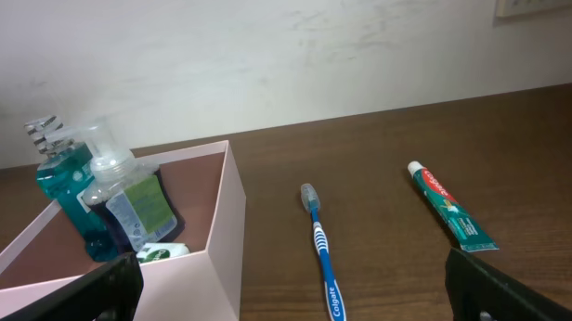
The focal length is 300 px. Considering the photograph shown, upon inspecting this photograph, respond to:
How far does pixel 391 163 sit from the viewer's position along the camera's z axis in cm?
43.8

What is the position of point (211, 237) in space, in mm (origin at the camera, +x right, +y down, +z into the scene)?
(-58, 61, 235)

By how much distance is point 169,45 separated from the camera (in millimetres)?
558

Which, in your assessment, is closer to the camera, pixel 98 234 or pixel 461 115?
pixel 98 234

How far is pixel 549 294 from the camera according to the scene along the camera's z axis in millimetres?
240

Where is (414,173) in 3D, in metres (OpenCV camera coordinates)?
(0.163, 0.016, 0.381)

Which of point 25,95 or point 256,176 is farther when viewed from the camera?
point 25,95

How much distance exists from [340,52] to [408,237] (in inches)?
14.17

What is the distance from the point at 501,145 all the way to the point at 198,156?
424mm

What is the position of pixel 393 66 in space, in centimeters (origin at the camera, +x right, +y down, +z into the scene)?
(19.6, -17.2, 54.8)

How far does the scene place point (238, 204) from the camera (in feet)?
1.19

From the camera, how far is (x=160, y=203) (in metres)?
0.35

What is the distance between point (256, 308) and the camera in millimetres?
275

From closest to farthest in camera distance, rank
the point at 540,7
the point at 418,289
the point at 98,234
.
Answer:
the point at 418,289 → the point at 98,234 → the point at 540,7

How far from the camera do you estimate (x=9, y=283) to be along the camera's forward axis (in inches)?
10.40

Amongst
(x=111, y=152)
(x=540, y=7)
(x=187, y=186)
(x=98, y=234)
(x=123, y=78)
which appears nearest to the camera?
(x=111, y=152)

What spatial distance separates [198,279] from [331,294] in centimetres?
11.4

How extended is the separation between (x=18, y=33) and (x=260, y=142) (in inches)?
19.74

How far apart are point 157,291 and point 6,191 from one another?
0.58m

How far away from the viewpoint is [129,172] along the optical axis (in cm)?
31.8

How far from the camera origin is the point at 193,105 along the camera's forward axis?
0.62 metres

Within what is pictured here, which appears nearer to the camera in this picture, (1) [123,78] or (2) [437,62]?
(2) [437,62]

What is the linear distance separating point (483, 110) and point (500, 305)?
0.56 meters
